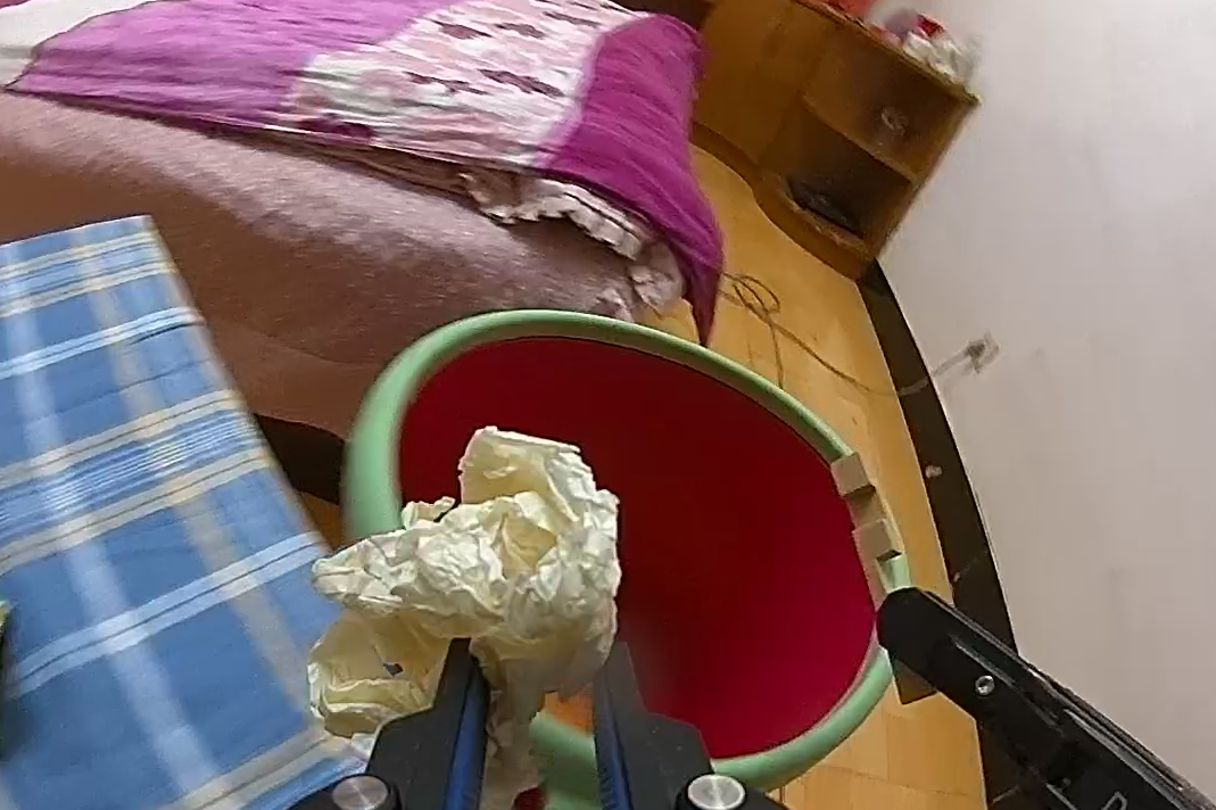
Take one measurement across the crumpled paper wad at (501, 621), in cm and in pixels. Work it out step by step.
Real size ≈ 4.4 cm
Opposite edges: (368, 538), (590, 677)
Size in pixels = √((590 − 368)² + (677 − 538)²) = 262 px
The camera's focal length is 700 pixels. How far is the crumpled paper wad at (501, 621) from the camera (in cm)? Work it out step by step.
Distance from the camera = focal length × real size / size in pixels = 700 × 4.4 / 262 = 11.8 cm
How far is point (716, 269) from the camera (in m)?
0.666
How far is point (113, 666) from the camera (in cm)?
19.2
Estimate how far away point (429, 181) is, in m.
0.643
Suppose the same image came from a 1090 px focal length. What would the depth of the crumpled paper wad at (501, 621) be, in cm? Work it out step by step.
Distance from the camera = focal length × real size / size in pixels = 1090 × 4.4 / 262 = 18.3 cm
